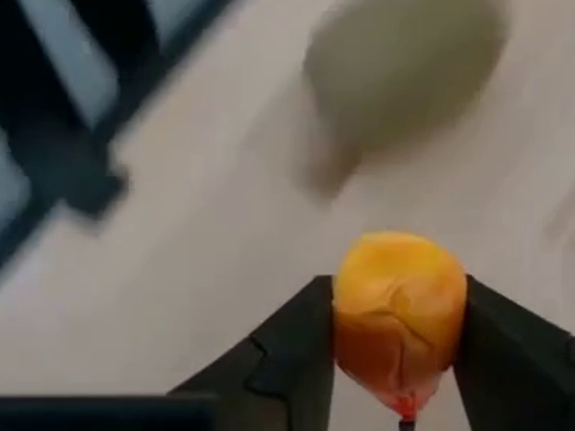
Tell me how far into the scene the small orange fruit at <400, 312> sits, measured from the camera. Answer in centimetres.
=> Depth: 8.4 cm.
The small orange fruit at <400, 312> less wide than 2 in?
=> yes
